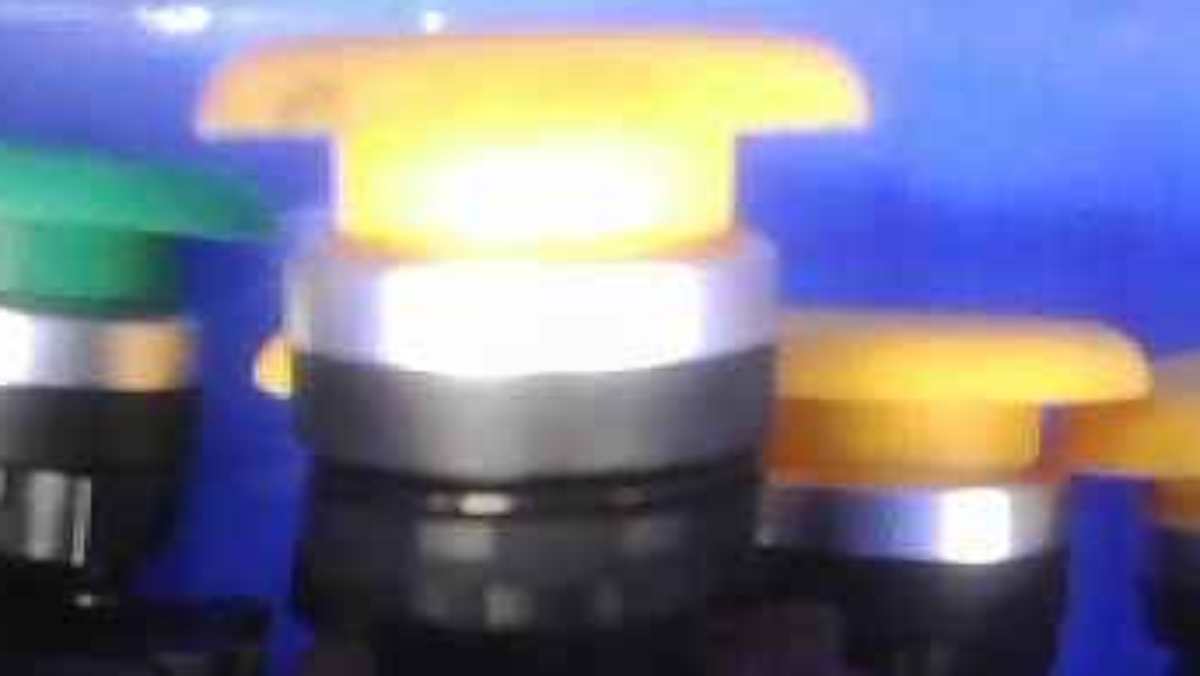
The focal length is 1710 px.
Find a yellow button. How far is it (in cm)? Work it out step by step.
Pixel: (893, 397)
Endpoints: (958, 316), (958, 481)
Size in pixels = 481 - 316 = 165 px
Real size ~ 1.3 cm
Depth = focal length * real size / size in pixels = 1710 * 1.3 / 165 = 13.5 cm
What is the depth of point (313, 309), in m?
0.10
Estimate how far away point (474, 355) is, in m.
0.09
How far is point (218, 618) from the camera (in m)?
0.14
